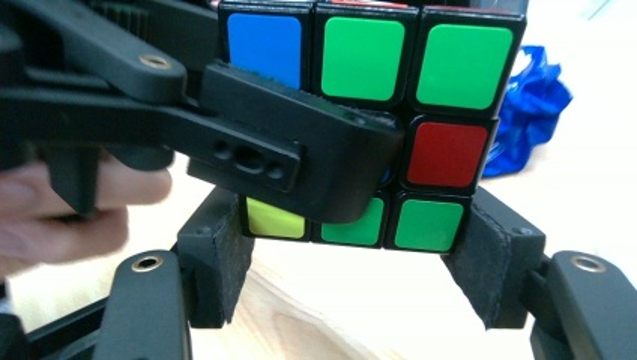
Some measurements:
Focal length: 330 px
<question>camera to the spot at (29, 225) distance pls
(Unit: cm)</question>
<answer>10.5</answer>
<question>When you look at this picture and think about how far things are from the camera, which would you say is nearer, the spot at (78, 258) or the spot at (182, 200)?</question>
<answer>spot at (78, 258)</answer>
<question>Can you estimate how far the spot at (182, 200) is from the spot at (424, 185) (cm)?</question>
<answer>26.2</answer>
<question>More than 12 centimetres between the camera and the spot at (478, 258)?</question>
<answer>No</answer>
